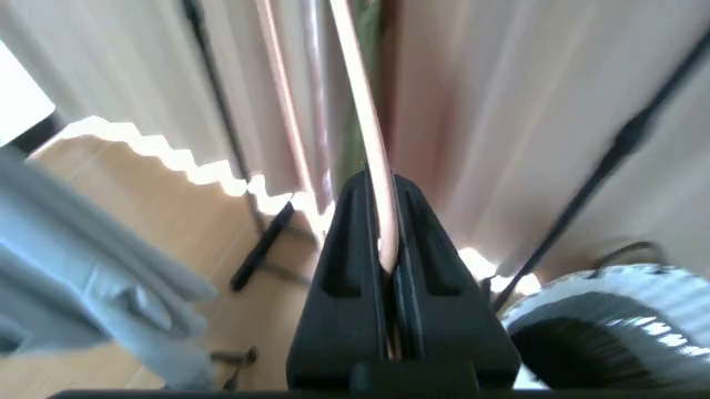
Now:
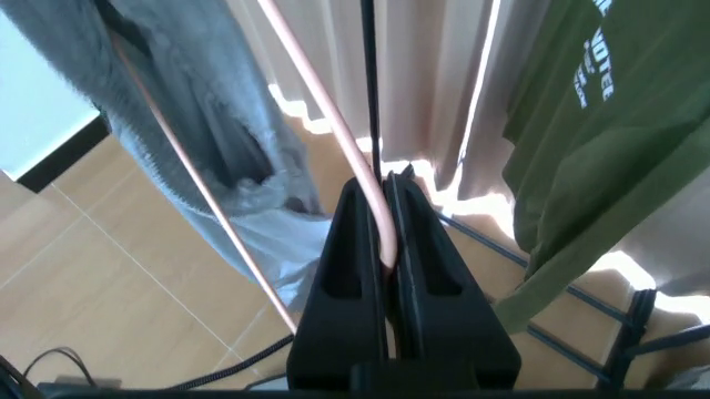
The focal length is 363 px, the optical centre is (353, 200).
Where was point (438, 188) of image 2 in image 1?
[318, 216]
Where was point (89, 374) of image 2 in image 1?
out of view
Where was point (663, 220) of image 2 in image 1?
[486, 217]
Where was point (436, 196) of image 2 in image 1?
[317, 223]
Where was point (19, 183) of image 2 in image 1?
out of view
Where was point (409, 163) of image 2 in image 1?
[291, 197]
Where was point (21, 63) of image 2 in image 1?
out of view
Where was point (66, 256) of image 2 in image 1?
out of view
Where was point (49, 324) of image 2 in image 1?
out of view
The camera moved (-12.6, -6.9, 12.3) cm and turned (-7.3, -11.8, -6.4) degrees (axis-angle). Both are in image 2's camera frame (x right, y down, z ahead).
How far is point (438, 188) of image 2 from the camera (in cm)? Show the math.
Same point in image 1: (318, 216)
Lens distortion: small
With the camera's turn undone = (318, 216) rotated by (7.3, 11.8, 6.4) degrees = (394, 170)
Disparity in x = 394 − 438 = -44 px
Pixels from centre = 394 − 353 = 41 px
Depth = (focal length × move right − pixels from centre × move ahead) ÷ disparity = (363 × (-12.6) − 41 × 12.3) ÷ (-44) = (-4573.8 − 504.3) ÷ (-44) = -5078.1 ÷ (-44) = 115.4 cm
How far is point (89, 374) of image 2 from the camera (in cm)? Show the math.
Same point in image 1: out of view, so can't triangulate
Depth by eye ≈ 101.1 cm
